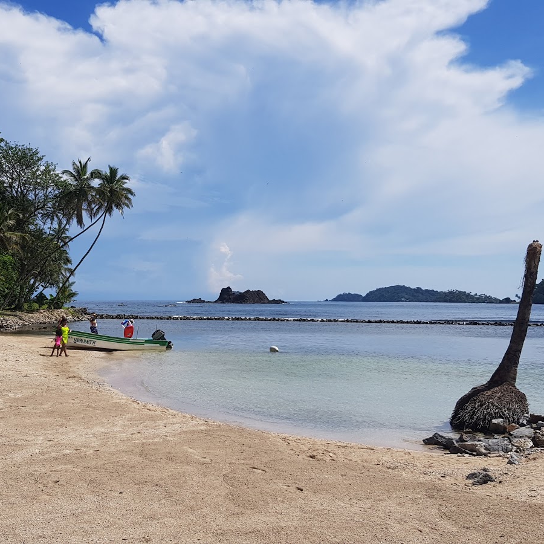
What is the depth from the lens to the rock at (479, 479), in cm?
660.2
